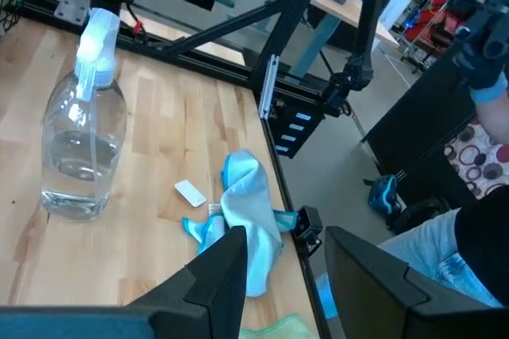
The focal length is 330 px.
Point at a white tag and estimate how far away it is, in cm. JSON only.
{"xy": [191, 194], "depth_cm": 52.0}
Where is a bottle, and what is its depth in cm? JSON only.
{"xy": [85, 116], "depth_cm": 30.4}
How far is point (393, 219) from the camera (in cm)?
233.8
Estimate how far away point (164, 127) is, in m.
0.60
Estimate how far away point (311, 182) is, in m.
2.28
